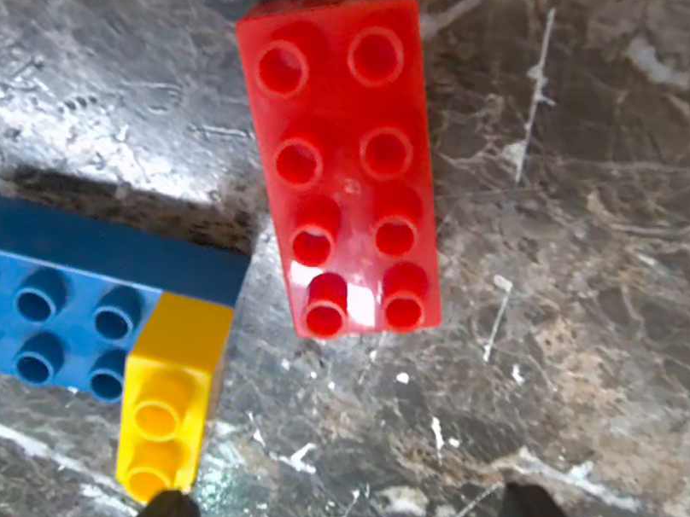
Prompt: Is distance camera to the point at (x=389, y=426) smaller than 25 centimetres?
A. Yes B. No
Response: A.

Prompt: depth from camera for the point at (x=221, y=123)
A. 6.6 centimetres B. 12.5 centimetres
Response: B.

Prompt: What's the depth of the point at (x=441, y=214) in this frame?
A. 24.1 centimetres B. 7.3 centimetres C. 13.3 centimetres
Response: C.

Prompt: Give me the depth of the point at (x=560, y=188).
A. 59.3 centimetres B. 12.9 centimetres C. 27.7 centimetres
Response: B.

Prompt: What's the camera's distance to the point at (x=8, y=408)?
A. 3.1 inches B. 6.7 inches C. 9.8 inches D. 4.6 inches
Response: B.

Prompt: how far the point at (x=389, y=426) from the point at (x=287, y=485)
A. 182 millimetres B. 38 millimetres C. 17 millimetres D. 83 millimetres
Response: B.

